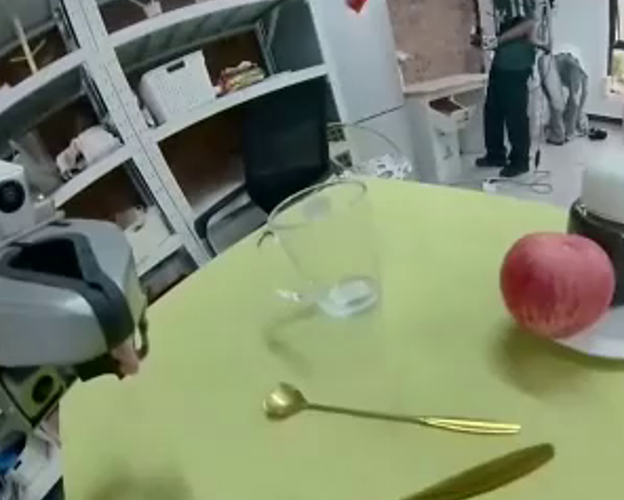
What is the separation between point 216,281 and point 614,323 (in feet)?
1.442

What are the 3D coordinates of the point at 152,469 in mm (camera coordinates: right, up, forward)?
(-141, -161, 221)

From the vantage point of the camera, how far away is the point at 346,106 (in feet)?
5.761

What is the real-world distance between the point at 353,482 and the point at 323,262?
151 millimetres

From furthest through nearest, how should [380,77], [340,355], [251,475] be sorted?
[380,77]
[340,355]
[251,475]

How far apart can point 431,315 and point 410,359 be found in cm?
4.7

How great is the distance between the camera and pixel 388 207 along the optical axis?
44.2 cm

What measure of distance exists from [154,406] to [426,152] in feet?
7.955

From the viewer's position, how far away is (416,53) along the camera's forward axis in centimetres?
266.9

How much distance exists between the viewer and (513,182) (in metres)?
2.090

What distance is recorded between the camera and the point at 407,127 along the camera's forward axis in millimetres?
2077

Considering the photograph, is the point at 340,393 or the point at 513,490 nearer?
the point at 513,490

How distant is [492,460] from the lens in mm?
120

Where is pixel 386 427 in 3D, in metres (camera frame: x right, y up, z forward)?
(0.041, -0.105, 0.168)

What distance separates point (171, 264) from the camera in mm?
1894

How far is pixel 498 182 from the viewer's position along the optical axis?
7.057 feet

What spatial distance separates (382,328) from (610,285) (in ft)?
0.547

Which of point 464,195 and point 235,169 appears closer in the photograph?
point 464,195

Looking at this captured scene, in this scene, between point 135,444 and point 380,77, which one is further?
point 380,77

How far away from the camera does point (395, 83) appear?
190.7cm

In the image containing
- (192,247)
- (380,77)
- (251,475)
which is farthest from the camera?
(380,77)

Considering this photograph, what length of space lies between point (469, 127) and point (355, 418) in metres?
2.942

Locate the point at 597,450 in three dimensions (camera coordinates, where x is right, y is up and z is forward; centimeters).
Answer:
(14.1, -9.5, 9.5)
